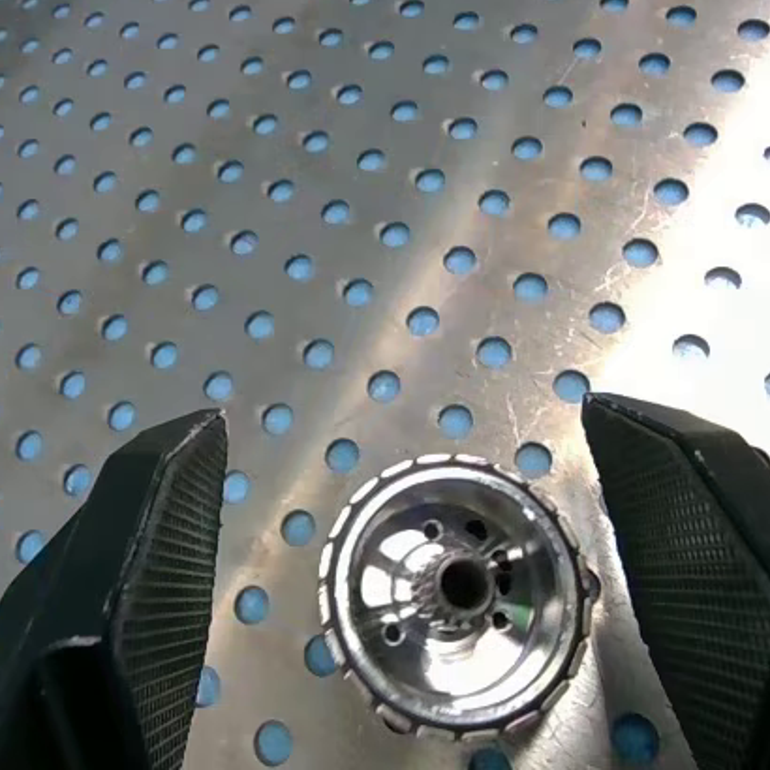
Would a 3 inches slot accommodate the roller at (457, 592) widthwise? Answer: yes
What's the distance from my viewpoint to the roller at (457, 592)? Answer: around 110 millimetres
